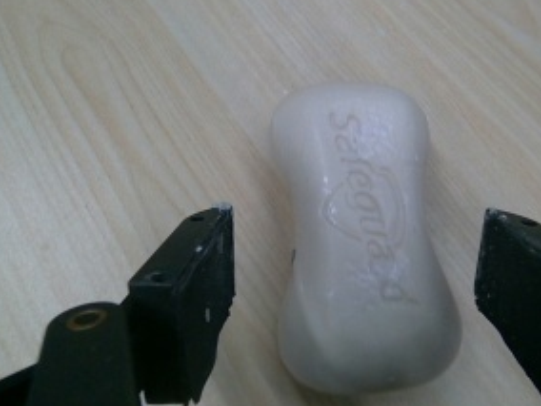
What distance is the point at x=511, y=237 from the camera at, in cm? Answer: Close to 8.0 cm.
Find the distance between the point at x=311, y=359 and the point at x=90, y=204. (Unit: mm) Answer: I get 88 mm.
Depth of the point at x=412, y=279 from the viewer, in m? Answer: That's 0.104 m.
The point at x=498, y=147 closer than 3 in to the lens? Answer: no
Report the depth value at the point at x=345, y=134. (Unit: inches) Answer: Roughly 4.6 in.
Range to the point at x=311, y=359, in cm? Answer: It's 10.7 cm away.
